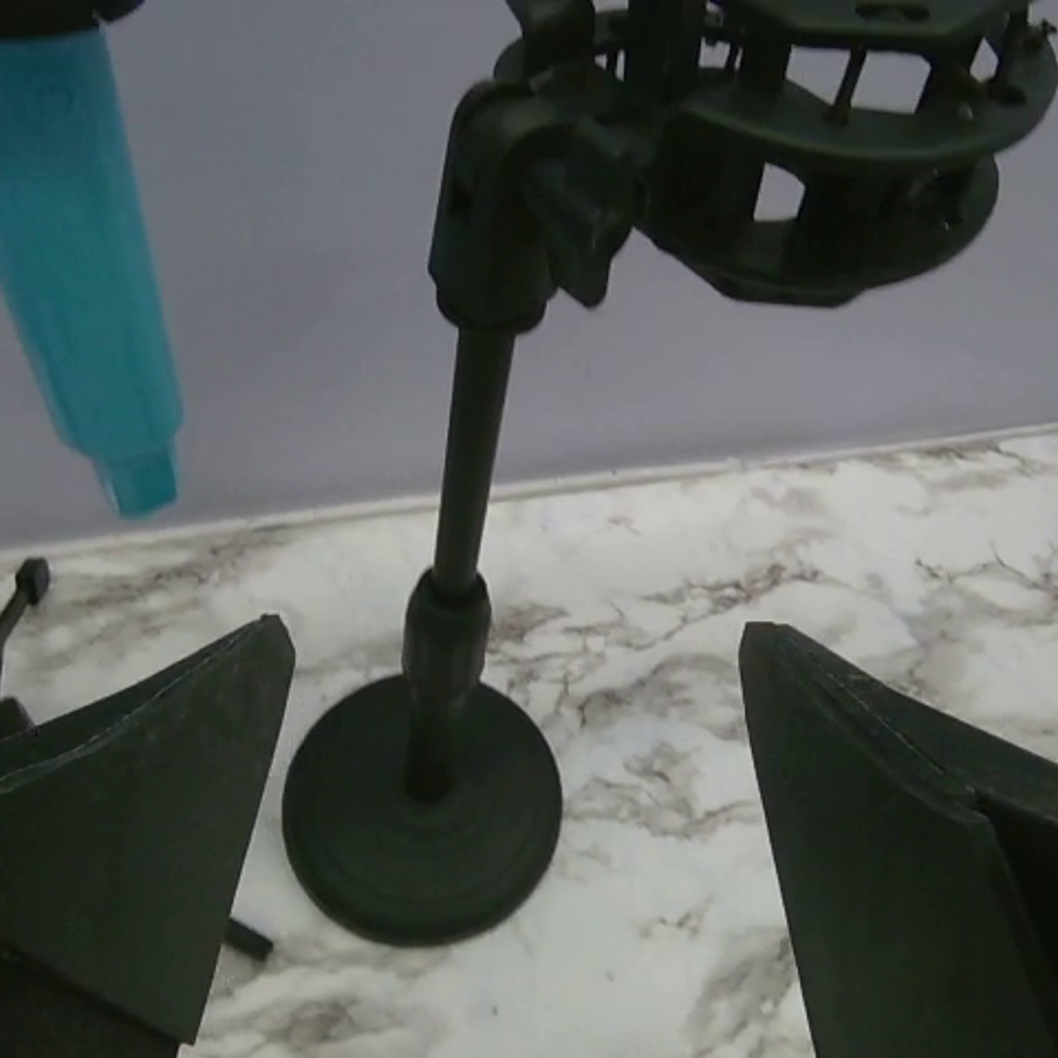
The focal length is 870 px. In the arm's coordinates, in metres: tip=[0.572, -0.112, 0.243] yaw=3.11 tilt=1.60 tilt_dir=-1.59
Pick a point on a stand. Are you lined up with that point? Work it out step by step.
Stand: pixel (607, 131)
Spot straight below the gripper: (439, 982)
Offset right in the picture ≈ 0.002 m
Offset up in the picture ≈ 0.044 m
Picture right, in the arm's axes = (cos(yaw), sin(yaw)) = (cos(3.11), sin(3.11)) = (-1.000, 0.032)
Picture up, in the arm's axes = (-sin(yaw), cos(yaw)) = (-0.032, -1.000)
Move = offset right × picture right + offset up × picture up = 0.002 × (-1.000, 0.032) + 0.044 × (-0.032, -1.000) = (-0.003, -0.044) m
Target = tip + move = (0.572, -0.112) + (-0.003, -0.044) = (0.569, -0.156) m
Length of the move = √((-0.003)² + (-0.044)²) = 0.044 m
Lined up (within 0.02 m)? 0.044 ≥ 0.02, so no
